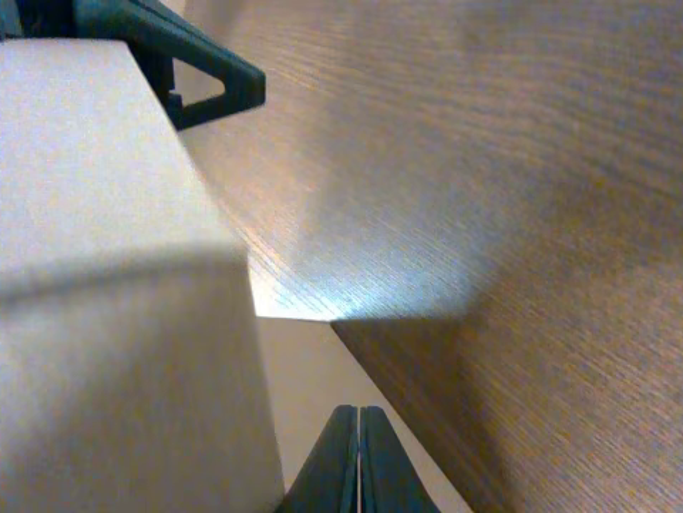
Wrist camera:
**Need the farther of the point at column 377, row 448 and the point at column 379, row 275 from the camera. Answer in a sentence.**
I think the point at column 379, row 275.

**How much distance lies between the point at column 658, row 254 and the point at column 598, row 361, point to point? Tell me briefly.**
About 0.044 m, straight-line.

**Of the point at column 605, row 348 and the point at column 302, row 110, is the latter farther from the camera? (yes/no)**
Yes.

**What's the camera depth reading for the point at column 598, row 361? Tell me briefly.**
Looks like 0.168 m.

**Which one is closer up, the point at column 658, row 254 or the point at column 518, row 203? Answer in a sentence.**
It's the point at column 658, row 254.

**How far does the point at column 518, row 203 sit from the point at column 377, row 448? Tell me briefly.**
About 0.163 m.

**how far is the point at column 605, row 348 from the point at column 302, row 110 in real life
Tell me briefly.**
Approximately 0.309 m.

